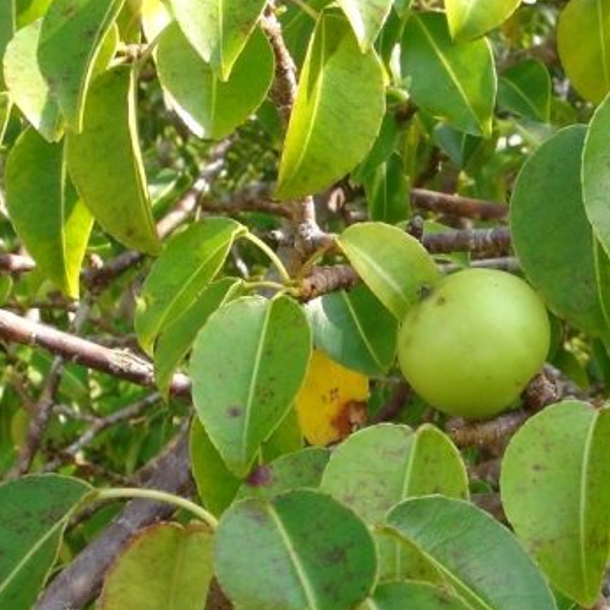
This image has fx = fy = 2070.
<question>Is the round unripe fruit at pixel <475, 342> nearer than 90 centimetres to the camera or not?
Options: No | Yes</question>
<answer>Yes</answer>
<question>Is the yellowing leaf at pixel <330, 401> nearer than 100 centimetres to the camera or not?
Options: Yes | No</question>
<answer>Yes</answer>
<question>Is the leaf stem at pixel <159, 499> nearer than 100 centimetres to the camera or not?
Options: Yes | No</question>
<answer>Yes</answer>
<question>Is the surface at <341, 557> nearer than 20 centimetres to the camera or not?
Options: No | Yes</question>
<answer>No</answer>
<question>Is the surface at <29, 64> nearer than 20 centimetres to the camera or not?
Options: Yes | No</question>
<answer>No</answer>
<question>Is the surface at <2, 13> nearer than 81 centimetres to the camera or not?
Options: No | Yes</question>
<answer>Yes</answer>
